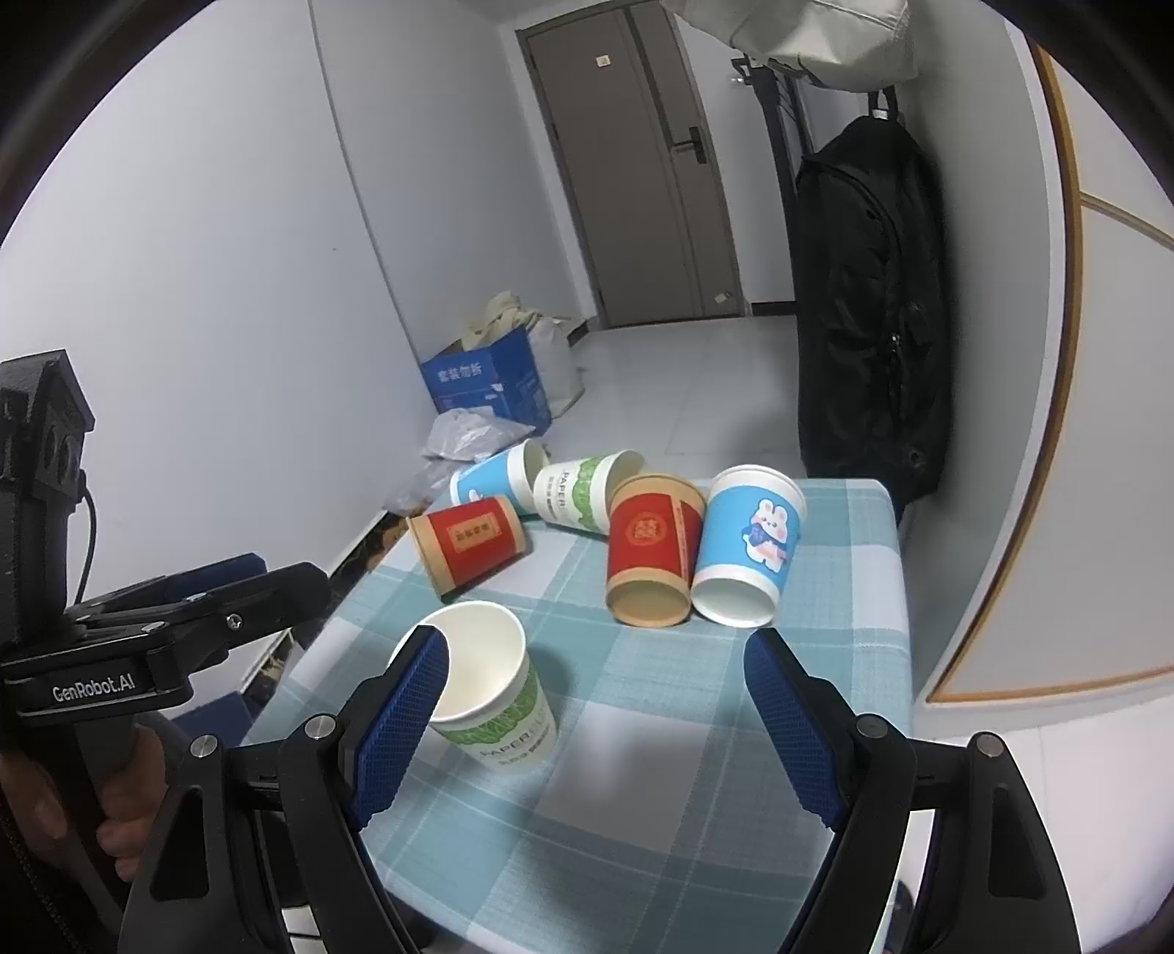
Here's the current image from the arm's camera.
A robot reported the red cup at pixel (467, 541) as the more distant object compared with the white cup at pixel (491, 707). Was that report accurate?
Yes.
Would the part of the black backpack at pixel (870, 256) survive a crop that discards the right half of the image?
No.
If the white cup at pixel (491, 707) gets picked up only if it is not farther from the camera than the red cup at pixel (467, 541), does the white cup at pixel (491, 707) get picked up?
Yes.
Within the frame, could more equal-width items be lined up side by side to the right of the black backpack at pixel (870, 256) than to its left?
No.
